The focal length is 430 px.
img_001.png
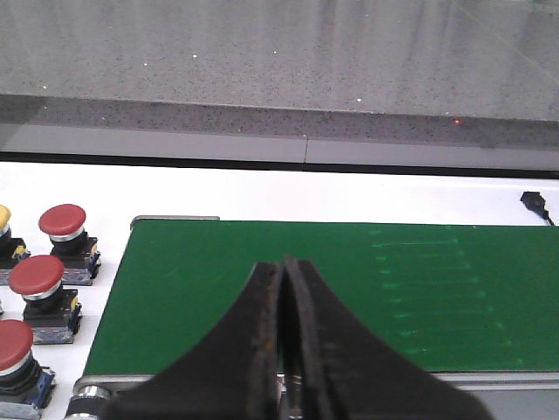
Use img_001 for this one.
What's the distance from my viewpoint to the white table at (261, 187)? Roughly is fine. 56 centimeters from the camera.
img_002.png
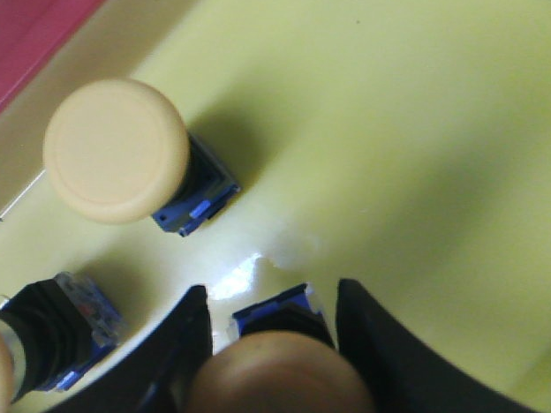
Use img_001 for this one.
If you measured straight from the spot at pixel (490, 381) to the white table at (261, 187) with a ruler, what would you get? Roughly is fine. My estimate is 34 centimeters.
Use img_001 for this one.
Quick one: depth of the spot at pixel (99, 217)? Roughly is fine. 49 centimeters, roughly.
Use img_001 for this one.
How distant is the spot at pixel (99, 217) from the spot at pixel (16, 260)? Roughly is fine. Straight line: 11 centimeters.
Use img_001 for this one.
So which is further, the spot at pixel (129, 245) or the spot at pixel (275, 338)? It would be the spot at pixel (129, 245).
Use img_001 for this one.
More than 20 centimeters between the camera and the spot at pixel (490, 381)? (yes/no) yes
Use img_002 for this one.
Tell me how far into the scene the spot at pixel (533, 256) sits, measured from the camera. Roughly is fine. Roughly 18 centimeters from the viewpoint.
